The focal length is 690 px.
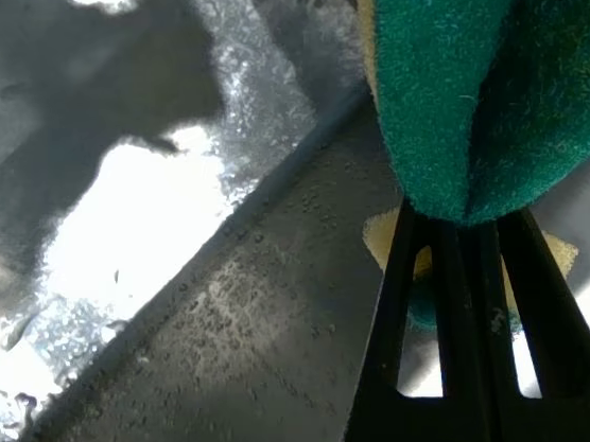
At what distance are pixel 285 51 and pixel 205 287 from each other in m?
0.140

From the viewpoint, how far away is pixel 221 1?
0.382 metres

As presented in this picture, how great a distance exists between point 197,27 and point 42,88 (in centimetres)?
8.4

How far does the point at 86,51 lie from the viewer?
369 millimetres

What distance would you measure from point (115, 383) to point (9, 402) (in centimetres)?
5.1

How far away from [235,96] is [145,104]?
47mm

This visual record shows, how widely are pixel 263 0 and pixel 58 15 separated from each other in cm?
10.4

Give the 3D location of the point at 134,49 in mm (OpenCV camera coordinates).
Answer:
(-82, -90, 375)

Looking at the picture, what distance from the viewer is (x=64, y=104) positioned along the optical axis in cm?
37.0

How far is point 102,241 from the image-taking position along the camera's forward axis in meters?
0.384

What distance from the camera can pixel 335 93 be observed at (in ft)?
1.322

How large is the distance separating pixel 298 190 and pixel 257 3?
106 millimetres

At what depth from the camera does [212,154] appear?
0.392 metres

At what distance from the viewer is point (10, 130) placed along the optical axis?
366 mm

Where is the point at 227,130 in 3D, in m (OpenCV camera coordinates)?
(-0.036, -0.050, 0.393)

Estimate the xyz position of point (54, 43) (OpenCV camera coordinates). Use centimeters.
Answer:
(-11.8, -8.9, 36.5)

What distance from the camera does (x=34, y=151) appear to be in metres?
0.370

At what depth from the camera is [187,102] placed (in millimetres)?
385
